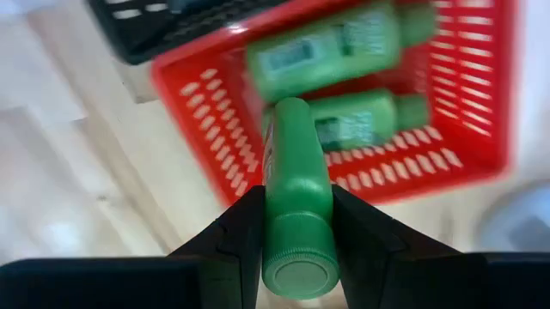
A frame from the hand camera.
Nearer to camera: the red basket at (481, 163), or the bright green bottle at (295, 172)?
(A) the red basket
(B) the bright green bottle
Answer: (B) the bright green bottle
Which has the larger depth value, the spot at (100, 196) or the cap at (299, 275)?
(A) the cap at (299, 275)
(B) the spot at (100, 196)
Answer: (B) the spot at (100, 196)
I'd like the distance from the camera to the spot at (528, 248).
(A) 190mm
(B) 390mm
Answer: (A) 190mm
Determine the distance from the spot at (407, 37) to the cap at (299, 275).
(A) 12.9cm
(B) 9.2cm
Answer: (A) 12.9cm
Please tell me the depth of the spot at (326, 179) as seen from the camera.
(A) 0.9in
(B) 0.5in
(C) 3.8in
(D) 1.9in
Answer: (C) 3.8in
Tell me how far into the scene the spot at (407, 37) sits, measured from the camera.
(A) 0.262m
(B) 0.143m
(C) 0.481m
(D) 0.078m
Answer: (B) 0.143m
